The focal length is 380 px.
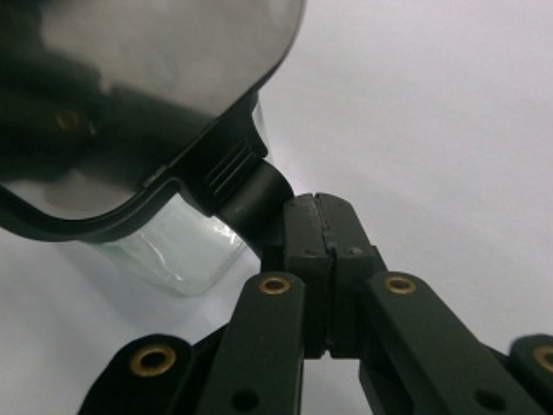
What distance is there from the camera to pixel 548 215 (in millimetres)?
139

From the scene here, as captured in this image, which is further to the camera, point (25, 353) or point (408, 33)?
point (408, 33)

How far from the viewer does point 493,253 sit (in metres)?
0.138

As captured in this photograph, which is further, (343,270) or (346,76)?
(346,76)

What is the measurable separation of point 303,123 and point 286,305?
130 mm

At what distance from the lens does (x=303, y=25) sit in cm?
21.0

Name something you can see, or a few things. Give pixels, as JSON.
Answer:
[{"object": "clear glass container", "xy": [170, 251]}]

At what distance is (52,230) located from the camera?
0.065 metres

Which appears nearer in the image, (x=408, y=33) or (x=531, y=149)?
(x=531, y=149)

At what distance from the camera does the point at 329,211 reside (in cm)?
9.7

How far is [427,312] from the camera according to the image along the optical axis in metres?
0.063

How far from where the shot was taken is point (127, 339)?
0.155 meters

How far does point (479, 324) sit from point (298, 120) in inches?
4.57

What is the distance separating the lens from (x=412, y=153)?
16.3cm

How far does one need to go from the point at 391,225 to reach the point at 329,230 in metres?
0.072

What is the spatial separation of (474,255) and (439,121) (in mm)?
62

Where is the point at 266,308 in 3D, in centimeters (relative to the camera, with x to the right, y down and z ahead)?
(-0.2, 1.7, 6.5)

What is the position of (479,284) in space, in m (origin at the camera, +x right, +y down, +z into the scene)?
(0.074, 0.028, 0.135)
